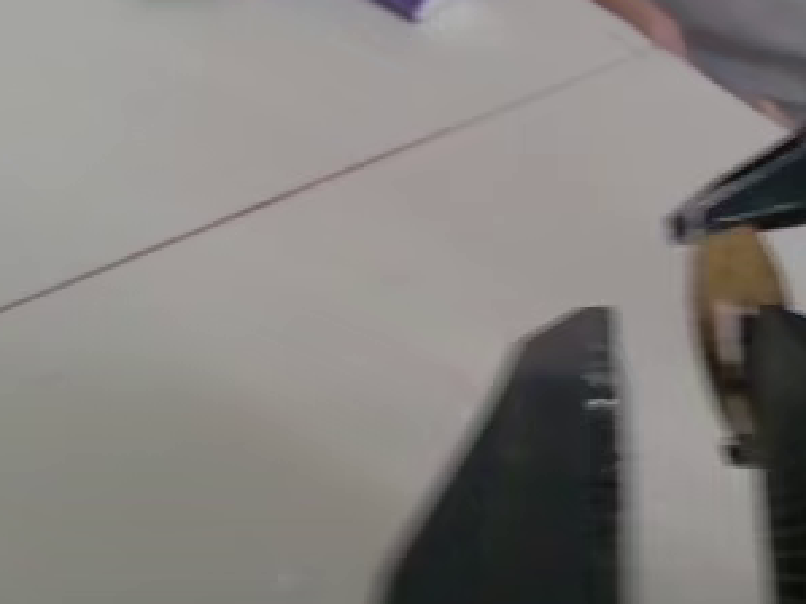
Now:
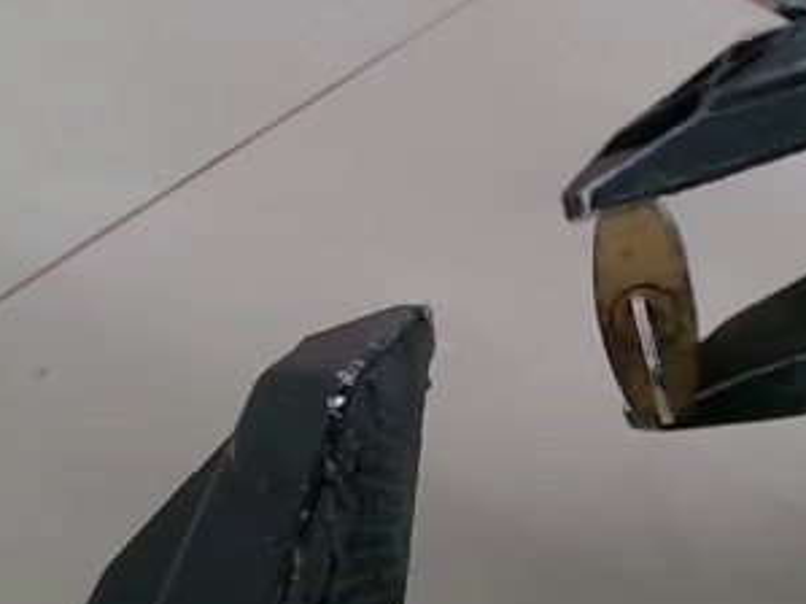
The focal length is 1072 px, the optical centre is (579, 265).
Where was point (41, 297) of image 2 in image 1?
[74, 304]
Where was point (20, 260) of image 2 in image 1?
[59, 266]
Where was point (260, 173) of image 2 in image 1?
[306, 223]
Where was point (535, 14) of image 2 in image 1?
[591, 120]
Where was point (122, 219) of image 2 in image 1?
[166, 244]
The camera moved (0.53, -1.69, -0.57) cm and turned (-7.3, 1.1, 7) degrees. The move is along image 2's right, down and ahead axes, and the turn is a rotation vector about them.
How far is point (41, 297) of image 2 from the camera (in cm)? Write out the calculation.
Same point in image 1: (74, 304)
Lens distortion: small
Without the rotation = (74, 304) rotated by (7.3, -1.1, -7) degrees = (49, 230)
Shift in y = 230 - 297 = -67 px
Pixels from centre = 230 - 265 = -35 px
Depth = (focal length · move down - pixels from centre · move ahead) / shift = (1072 · (-1.69) - (-35) · (-0.57)) / (-67) = (-1811.68 - 19.95) / (-67) = -1831.63 / (-67) = 27.3 cm
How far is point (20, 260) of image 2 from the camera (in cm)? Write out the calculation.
Same point in image 1: (59, 266)
Lens distortion: small
Without the rotation = (59, 266) rotated by (7.3, -1.1, -7) degrees = (27, 194)
Shift in y = 194 - 260 = -66 px
Pixels from centre = 194 - 265 = -71 px
Depth = (focal length · move down - pixels from centre · move ahead) / shift = (1072 · (-1.69) - (-71) · (-0.57)) / (-66) = (-1811.68 - 40.47) / (-66) = -1852.15 / (-66) = 28.1 cm
